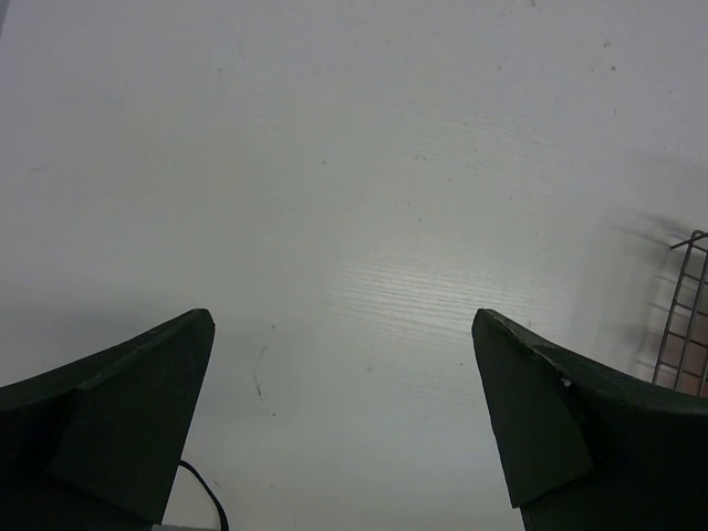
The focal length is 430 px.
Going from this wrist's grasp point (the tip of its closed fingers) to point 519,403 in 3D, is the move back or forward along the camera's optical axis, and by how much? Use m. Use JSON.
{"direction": "back", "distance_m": 0.041}

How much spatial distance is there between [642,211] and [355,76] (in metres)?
0.314

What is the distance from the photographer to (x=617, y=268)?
0.422m

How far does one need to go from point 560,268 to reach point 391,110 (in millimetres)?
219

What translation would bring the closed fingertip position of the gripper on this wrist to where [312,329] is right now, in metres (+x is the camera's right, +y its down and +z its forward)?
(-0.032, 0.033, 0.220)

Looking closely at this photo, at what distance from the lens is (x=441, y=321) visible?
38.8cm

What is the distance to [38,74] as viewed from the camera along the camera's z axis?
0.352 m

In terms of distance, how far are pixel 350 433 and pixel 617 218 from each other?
1.089 feet

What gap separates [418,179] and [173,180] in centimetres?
21.4

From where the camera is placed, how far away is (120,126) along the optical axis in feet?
1.177

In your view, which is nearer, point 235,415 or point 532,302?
point 235,415

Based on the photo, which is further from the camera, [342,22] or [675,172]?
[675,172]

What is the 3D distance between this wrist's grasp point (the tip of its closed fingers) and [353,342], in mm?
229

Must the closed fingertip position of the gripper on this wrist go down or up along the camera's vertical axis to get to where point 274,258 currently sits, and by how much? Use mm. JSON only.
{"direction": "up", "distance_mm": 28}

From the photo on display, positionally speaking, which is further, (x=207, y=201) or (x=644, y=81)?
(x=644, y=81)

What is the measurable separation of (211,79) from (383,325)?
26.2cm

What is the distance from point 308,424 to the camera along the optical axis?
14.26 inches

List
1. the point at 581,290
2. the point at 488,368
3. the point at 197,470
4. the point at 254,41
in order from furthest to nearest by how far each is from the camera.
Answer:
1. the point at 581,290
2. the point at 254,41
3. the point at 197,470
4. the point at 488,368

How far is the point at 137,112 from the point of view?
36.2cm

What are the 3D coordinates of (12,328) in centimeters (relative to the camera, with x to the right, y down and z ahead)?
(-26.9, 4.4, 33.3)

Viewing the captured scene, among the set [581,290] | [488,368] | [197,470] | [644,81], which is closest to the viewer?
[488,368]

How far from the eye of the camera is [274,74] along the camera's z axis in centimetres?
38.3

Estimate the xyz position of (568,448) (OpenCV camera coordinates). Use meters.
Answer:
(0.041, 0.034, 0.083)

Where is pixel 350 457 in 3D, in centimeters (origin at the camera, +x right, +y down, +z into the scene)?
(-0.6, 15.8, 36.5)

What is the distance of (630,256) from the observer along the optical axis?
1.394ft

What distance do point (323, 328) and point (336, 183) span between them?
0.128 m

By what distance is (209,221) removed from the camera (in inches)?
14.31
